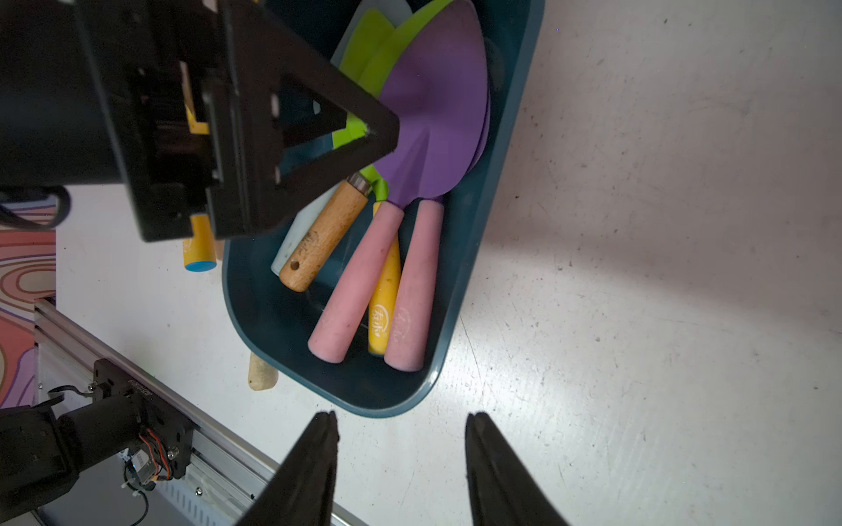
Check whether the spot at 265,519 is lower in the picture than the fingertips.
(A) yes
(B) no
(A)
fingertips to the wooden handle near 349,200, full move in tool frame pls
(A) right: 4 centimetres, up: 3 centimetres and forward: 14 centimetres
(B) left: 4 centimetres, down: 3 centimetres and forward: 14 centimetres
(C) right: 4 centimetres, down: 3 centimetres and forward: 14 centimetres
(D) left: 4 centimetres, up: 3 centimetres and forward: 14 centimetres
(D)
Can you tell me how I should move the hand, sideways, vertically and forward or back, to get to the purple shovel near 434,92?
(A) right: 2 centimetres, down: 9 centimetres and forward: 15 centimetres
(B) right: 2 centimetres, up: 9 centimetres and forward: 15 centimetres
(B)
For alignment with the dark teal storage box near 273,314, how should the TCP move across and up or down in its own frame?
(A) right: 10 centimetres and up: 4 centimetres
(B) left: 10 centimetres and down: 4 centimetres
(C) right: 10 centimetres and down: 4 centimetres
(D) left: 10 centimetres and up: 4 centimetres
(B)
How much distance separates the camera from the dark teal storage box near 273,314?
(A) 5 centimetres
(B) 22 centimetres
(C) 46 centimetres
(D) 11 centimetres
(B)
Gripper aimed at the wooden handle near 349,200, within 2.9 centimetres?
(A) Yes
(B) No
(B)
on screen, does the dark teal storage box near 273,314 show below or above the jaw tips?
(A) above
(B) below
(A)
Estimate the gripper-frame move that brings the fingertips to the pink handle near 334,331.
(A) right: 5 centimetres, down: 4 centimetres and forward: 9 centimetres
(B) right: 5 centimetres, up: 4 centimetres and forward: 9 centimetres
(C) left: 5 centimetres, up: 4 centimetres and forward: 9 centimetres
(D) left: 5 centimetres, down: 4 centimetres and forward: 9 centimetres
(D)
